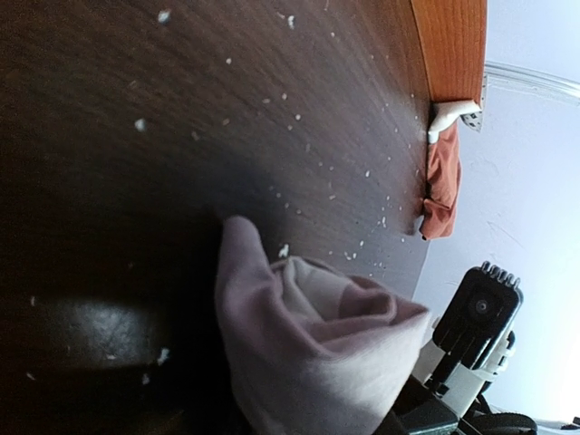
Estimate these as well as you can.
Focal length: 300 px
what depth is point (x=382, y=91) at 14 cm
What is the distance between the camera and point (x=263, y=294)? 7 cm
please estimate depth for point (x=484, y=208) 64 cm
